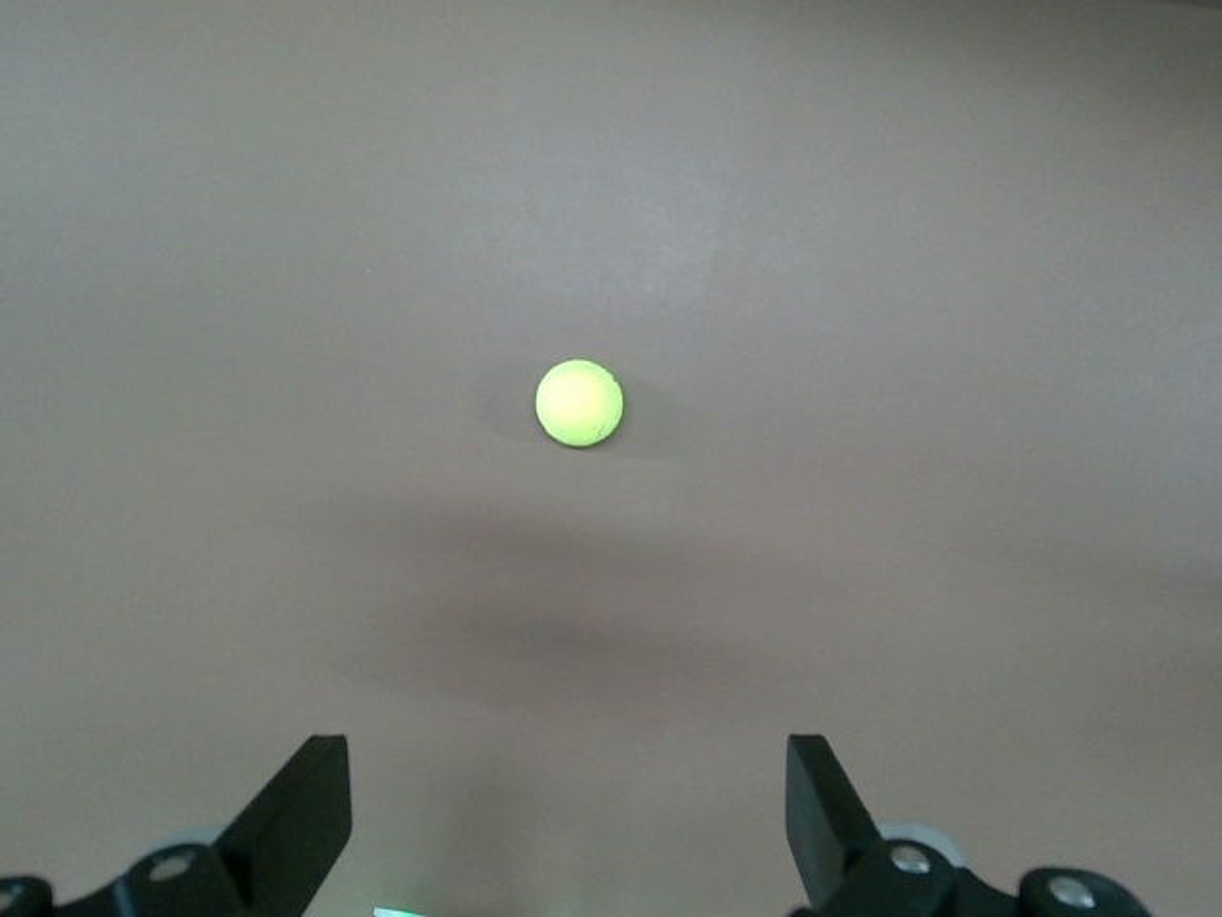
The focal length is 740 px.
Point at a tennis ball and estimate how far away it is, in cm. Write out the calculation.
Position in the image: (579, 400)
Opposite edges: (580, 360), (580, 446)
Apparent size = 446 - 360 = 86 px
Real size: about 6.6 cm
Depth = focal length * real size / apparent size = 740 * 6.6 / 86 = 56.8 cm
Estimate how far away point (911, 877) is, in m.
0.100
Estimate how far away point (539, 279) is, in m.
0.581
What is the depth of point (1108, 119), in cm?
55.6
